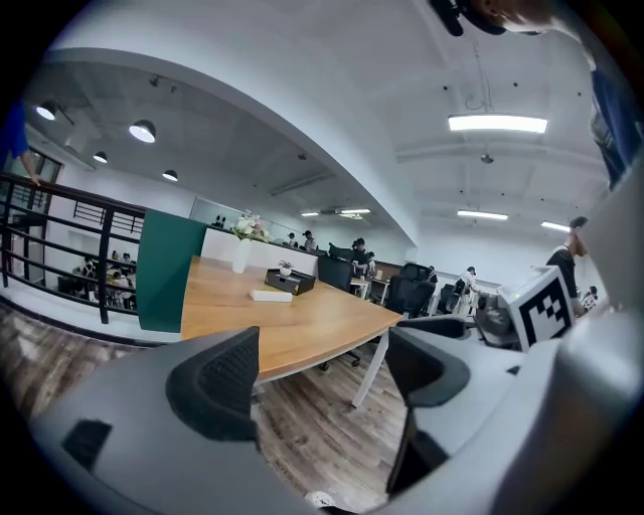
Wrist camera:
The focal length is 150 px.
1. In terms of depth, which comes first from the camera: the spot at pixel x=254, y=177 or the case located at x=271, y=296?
case located at x=271, y=296
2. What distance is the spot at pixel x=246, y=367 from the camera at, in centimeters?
6.2
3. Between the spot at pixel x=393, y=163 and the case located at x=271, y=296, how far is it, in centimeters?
348.9
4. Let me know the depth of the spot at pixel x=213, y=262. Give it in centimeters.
85.0
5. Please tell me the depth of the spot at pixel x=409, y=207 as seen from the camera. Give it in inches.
145.3
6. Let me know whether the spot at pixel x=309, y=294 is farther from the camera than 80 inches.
No.
